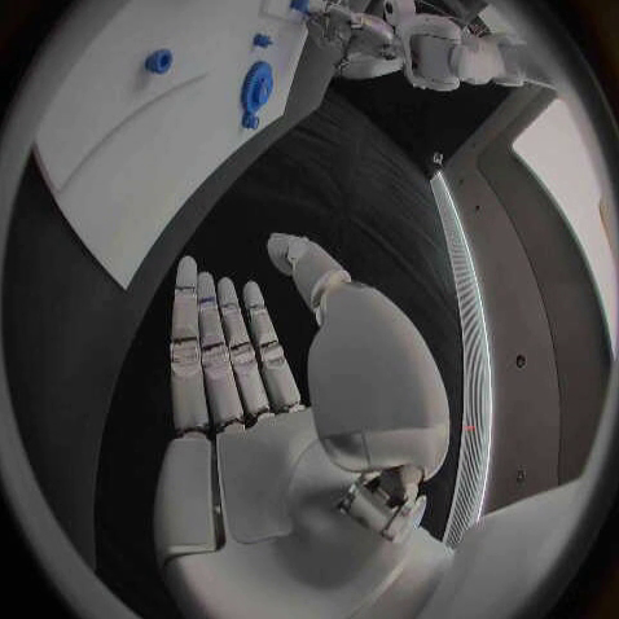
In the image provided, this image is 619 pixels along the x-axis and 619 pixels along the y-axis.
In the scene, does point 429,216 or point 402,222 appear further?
point 429,216

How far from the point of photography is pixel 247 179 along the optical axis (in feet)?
2.467

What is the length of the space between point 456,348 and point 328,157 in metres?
1.600

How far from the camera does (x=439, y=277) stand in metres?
1.297

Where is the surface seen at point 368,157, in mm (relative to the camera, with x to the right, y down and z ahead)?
(558, -1138, 1338)

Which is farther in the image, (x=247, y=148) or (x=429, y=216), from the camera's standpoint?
(x=429, y=216)

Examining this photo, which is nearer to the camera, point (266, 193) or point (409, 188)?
point (266, 193)

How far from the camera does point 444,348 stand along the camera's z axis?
107.1 centimetres

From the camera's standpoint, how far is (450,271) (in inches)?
58.08

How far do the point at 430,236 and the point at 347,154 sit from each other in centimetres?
103.4

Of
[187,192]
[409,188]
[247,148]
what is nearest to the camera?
[187,192]

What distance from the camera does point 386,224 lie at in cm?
111.1

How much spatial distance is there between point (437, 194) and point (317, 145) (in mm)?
2146

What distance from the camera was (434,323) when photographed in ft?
3.534

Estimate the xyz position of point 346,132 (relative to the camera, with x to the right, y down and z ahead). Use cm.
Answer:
(36.7, -137.0, 133.2)

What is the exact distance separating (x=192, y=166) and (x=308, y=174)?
0.951 metres

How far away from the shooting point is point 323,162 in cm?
101.8

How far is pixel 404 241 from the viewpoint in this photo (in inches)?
45.70

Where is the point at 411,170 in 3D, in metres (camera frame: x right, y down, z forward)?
(1.382, -1.500, 1.831)

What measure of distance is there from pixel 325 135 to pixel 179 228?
1463 millimetres

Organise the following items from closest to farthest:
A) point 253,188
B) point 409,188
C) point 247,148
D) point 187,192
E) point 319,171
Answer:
point 187,192 → point 247,148 → point 253,188 → point 319,171 → point 409,188

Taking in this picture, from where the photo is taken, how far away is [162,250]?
0.176 meters

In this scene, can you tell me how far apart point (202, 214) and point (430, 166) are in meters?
3.344
